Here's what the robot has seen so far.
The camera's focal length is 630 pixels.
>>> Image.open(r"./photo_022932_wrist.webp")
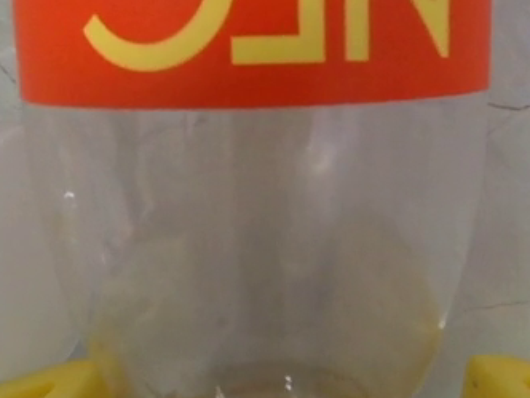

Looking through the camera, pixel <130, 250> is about 7.2 cm away.
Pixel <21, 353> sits 9.1 cm from the camera.
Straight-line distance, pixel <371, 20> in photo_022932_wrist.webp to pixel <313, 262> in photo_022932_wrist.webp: 2.7 cm.
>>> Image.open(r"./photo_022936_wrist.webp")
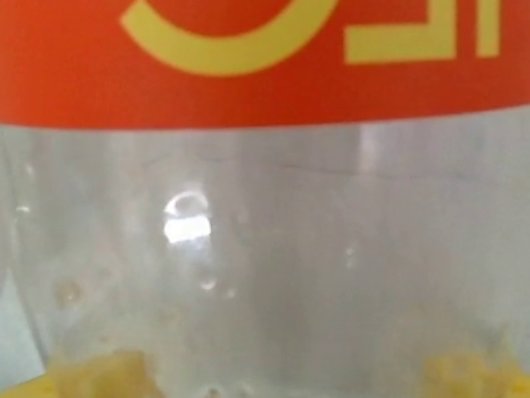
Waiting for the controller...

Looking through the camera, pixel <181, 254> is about 6.6 cm away.
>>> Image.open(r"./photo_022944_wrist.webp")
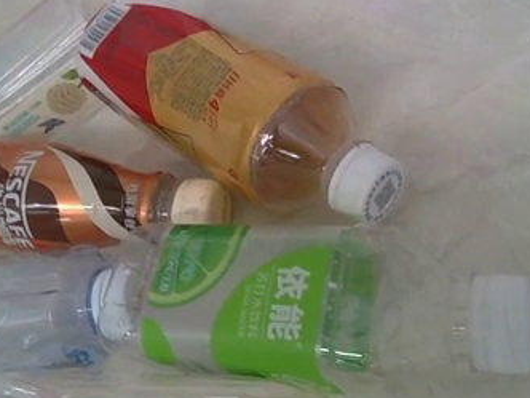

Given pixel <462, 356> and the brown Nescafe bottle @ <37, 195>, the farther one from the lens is the brown Nescafe bottle @ <37, 195>.
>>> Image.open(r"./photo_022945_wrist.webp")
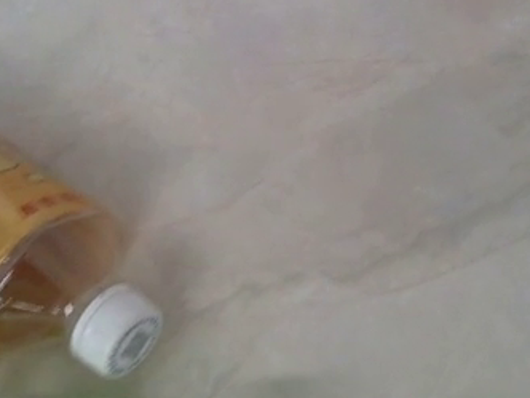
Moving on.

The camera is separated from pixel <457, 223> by 24.3 cm.
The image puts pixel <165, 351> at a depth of 26.2 cm.
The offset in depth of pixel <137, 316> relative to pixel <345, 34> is -6.0 cm.
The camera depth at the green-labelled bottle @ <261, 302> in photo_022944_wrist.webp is 22.4 cm.
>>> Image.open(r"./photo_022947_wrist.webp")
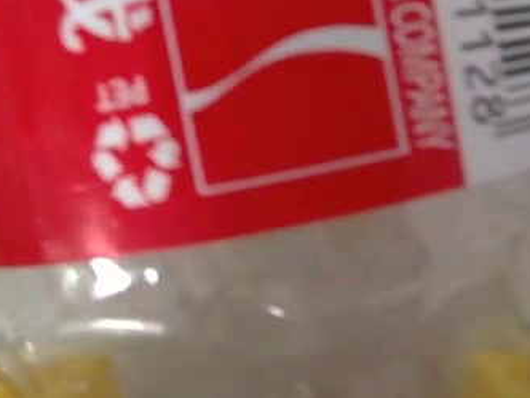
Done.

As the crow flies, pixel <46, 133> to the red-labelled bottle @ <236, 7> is 2.1 cm.
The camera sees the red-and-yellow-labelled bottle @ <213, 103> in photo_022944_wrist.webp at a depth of 26.8 cm.
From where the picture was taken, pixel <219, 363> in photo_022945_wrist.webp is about 25.3 cm away.
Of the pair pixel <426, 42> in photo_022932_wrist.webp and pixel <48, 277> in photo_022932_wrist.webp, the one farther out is pixel <48, 277> in photo_022932_wrist.webp.
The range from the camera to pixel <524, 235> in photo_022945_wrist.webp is 23.4 cm.
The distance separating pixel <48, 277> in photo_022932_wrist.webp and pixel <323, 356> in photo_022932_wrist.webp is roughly 4.5 cm.
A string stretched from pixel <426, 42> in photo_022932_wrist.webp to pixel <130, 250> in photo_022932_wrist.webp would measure 4.0 cm.
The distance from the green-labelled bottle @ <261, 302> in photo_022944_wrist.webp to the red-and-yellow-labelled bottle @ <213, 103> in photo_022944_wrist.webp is 9.1 cm.
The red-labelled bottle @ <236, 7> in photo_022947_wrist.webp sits 5.0 cm from the camera.
